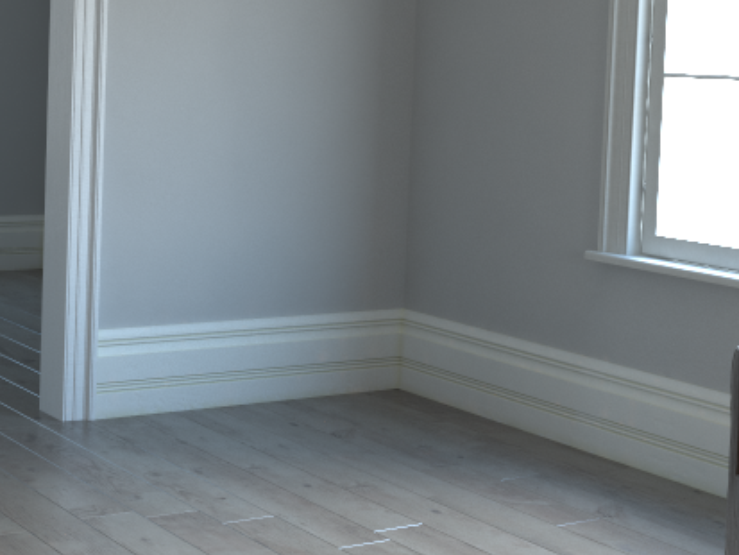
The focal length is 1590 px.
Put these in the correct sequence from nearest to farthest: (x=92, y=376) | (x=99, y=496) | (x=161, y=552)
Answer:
(x=161, y=552)
(x=99, y=496)
(x=92, y=376)

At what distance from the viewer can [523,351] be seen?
6510 mm

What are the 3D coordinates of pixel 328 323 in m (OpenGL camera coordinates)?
(-0.18, -0.20, -6.96)

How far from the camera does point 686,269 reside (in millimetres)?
5691

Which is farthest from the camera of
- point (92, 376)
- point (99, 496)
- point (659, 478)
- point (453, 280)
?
point (453, 280)

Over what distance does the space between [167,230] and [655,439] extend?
83.0 inches

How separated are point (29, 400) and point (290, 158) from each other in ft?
4.89

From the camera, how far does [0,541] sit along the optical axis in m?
4.79

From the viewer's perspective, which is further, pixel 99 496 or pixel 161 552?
pixel 99 496

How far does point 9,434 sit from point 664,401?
246 cm

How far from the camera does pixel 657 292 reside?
5.90 meters

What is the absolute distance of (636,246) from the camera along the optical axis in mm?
6021

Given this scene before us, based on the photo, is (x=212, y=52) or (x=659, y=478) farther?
(x=212, y=52)

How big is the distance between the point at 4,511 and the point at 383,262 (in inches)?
98.5

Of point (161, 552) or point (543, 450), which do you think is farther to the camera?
point (543, 450)

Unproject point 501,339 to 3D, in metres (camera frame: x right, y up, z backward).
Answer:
(0.55, -0.25, -6.63)

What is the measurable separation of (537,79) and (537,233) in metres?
0.62

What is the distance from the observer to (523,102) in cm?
646

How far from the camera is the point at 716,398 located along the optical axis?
5671mm

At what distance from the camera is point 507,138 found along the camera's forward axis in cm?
656

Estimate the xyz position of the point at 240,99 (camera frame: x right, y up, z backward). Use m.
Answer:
(-0.54, 0.74, -6.58)

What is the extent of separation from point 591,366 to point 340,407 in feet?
3.81

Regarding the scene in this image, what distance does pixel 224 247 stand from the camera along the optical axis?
6639mm
